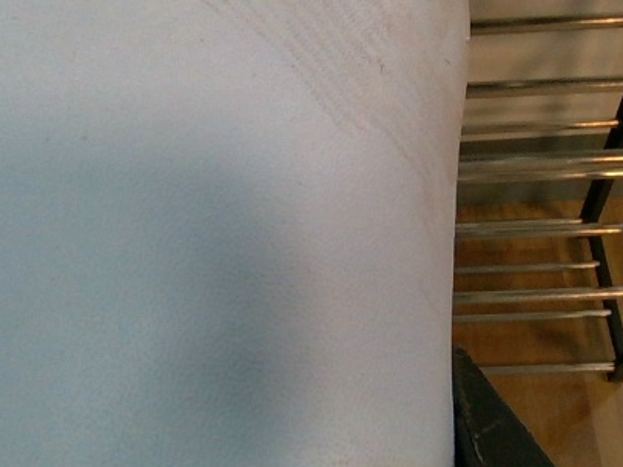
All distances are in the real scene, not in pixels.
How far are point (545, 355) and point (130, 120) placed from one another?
0.637 m

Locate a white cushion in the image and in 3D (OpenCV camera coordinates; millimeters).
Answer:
(148,191), at (-18, -5, 72)

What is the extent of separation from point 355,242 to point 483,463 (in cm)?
2.9

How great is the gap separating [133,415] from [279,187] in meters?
0.029

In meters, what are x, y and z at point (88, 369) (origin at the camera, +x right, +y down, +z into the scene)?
(-0.023, 0.014, 0.066)

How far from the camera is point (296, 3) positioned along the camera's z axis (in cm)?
8.0

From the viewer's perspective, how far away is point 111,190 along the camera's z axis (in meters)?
0.072

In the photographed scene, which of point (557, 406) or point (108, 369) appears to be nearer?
point (108, 369)

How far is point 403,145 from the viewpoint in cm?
7.9

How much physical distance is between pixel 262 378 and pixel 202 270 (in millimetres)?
13

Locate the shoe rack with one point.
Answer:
(611, 161)

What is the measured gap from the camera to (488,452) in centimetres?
7.0

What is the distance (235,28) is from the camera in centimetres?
7.8

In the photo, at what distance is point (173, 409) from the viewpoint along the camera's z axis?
65 millimetres

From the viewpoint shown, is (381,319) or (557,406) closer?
(381,319)

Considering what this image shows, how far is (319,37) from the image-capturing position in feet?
0.259

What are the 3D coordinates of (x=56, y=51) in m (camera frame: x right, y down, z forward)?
(-0.030, -0.021, 0.075)

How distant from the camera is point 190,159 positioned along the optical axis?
73mm
